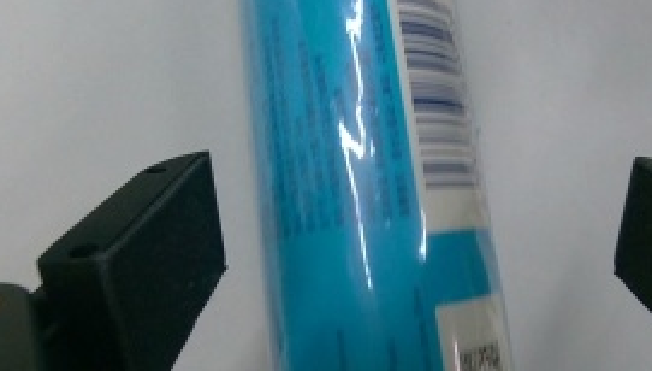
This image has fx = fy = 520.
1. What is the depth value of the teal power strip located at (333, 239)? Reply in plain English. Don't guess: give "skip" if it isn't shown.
skip
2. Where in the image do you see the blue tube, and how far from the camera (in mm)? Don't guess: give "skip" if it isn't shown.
(369, 198), 110 millimeters
